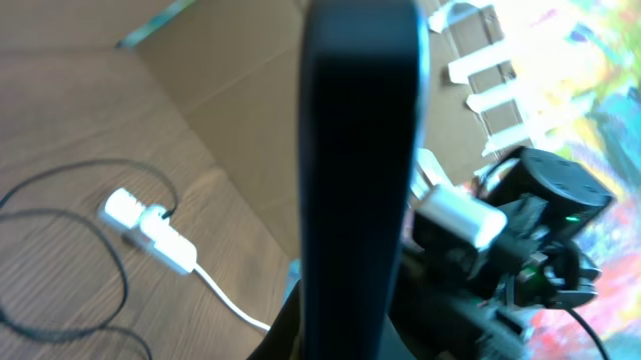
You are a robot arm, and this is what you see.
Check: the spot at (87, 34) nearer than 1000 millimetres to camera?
Yep
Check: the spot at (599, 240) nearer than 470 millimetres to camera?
Nope
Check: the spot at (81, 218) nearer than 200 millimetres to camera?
Nope
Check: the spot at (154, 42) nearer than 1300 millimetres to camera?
Yep
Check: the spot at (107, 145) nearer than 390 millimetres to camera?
Nope
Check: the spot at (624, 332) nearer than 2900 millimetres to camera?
Yep
